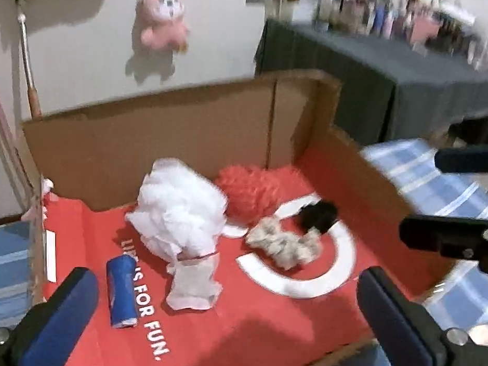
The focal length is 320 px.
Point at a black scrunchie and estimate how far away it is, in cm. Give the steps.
Pixel: (317, 216)
Edge pixels: (310, 203), (325, 233)
Size in pixels = √((325 − 310)² + (233 − 203)²) = 34 px
True size ≈ 3.9 cm
Depth = focal length × true size ÷ size in pixels = 320 × 3.9 ÷ 34 = 36.7 cm
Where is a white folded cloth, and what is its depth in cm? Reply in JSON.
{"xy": [194, 287], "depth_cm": 28.2}
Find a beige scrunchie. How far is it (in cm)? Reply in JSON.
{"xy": [285, 240], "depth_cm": 32.1}
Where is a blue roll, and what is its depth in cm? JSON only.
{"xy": [120, 289], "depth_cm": 27.4}
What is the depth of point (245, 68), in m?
1.300
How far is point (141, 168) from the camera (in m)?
0.358
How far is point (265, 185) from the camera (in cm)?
33.8
